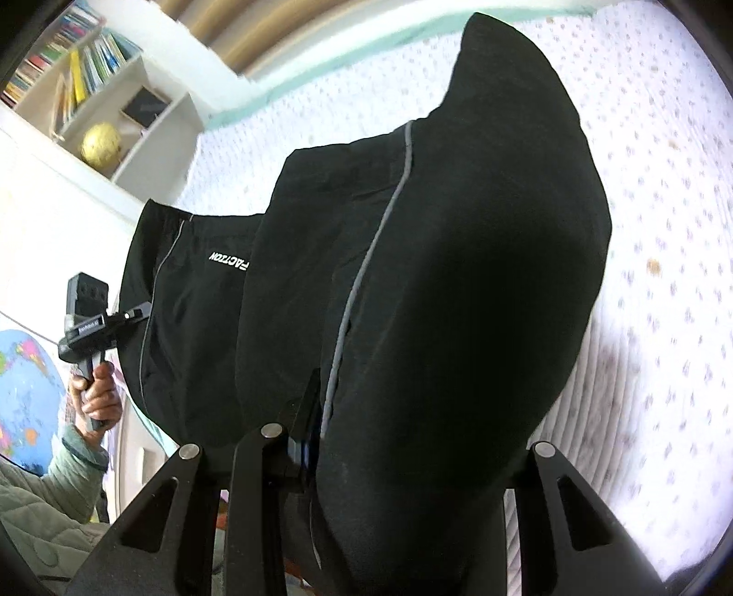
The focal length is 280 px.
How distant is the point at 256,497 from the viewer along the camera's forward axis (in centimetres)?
5.4

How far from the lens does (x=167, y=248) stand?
0.233m

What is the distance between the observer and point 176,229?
0.790 ft
